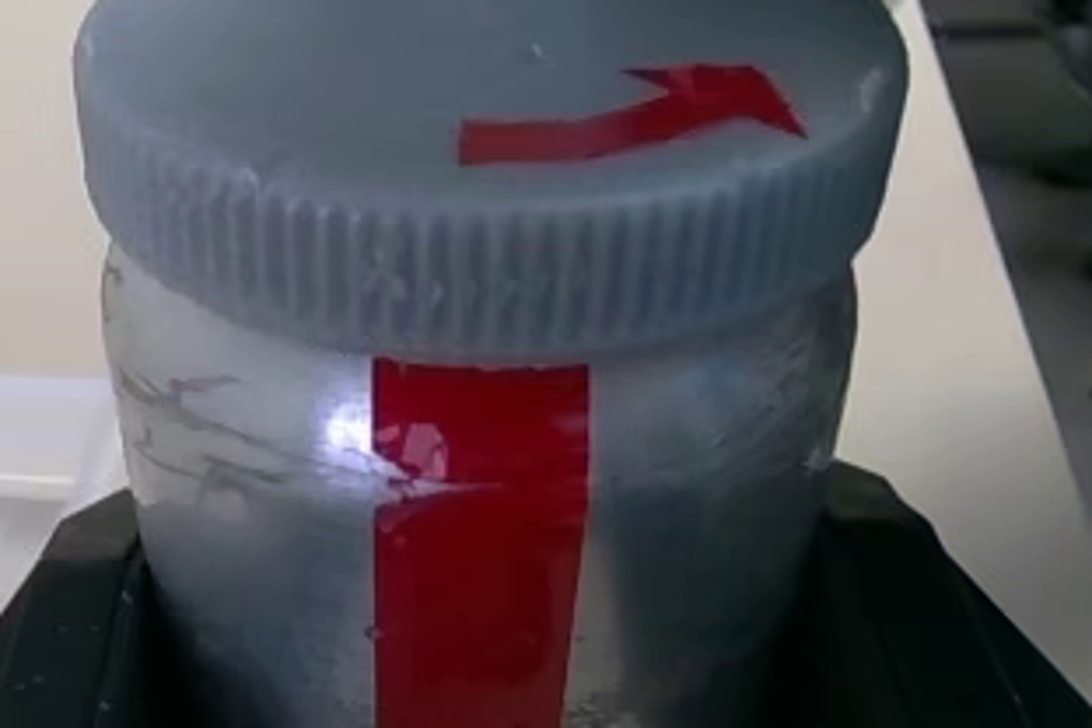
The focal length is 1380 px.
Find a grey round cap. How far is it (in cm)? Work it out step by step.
Location: (295, 78)
Edges: (82, 124), (897, 124)
Apparent size = 897 - 82 = 815 px
True size ≈ 4.6 cm
Depth = focal length × true size / apparent size = 1380 × 4.6 / 815 = 7.8 cm
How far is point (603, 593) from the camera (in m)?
0.083
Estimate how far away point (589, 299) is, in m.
0.071
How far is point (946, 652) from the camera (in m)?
0.087
